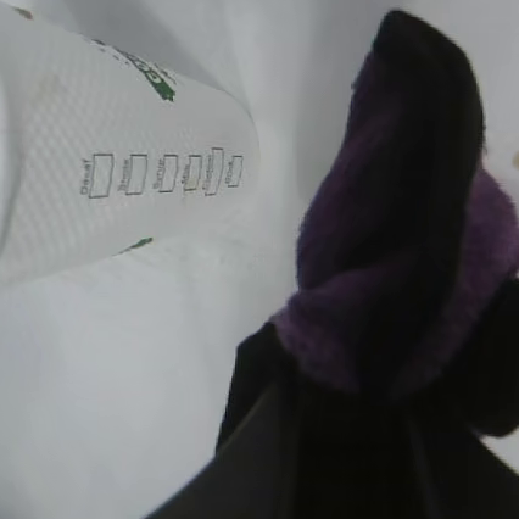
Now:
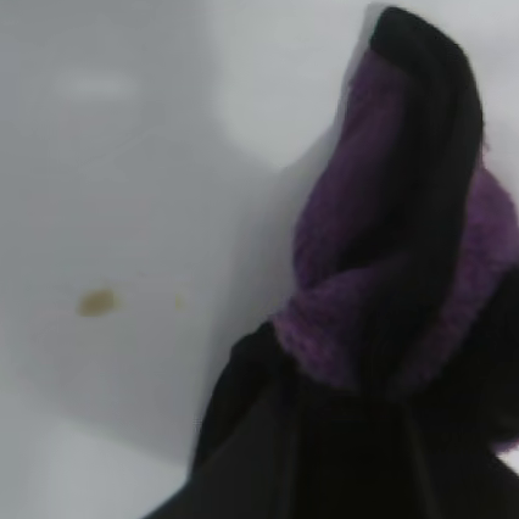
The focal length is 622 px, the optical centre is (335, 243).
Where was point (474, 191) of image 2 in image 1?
moved
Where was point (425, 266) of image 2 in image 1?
moved
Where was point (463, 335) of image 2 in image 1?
moved
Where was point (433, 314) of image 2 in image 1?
moved
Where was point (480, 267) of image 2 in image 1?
moved
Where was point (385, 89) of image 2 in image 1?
moved
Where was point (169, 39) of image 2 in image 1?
out of view
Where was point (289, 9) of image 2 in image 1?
out of view
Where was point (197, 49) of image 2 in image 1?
out of view
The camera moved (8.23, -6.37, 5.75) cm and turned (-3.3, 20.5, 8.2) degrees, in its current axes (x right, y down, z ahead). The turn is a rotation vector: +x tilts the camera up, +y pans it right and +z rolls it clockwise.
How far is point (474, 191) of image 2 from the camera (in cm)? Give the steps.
In image 1: it moved, so can't triangulate
Depth by eye ≈ 12.1 cm
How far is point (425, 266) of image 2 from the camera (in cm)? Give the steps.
In image 1: it moved, so can't triangulate
Depth by eye ≈ 11.3 cm
